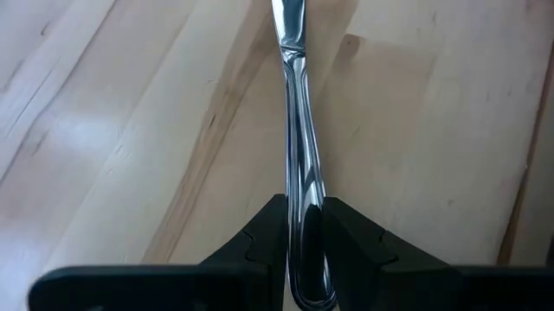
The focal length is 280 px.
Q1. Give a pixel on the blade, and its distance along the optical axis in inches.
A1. 287,22, 3.0in

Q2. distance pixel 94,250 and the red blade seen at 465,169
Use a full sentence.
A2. I can't spot any red blade.

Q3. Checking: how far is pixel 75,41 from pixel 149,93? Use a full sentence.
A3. In the real scene, pixel 75,41 and pixel 149,93 are separated by 1.4in, point to point.

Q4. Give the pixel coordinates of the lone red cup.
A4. The camera can't see the lone red cup from here.

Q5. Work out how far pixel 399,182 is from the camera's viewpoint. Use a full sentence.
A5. In camera coordinates, pixel 399,182 has a depth of 2.6in.

